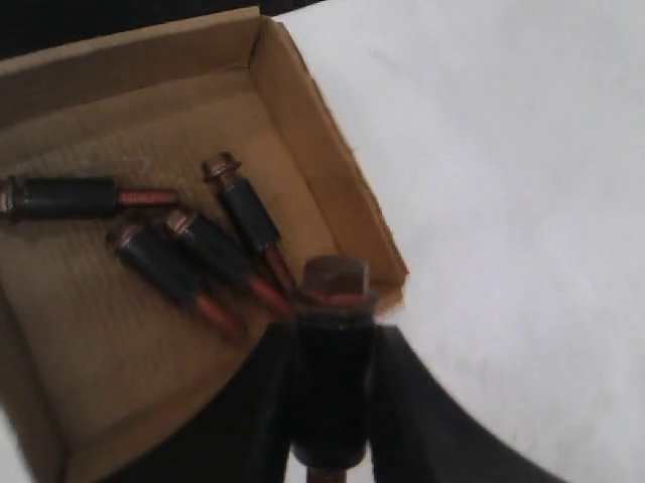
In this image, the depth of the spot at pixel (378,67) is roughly 31.4 cm.
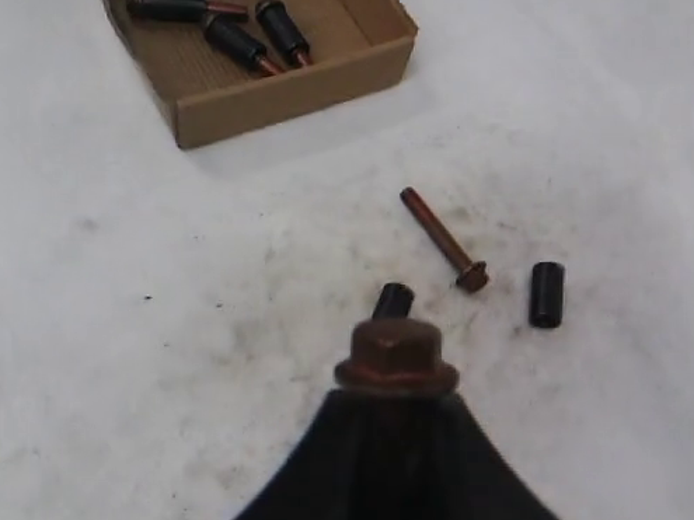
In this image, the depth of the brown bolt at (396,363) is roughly 10.7 cm.
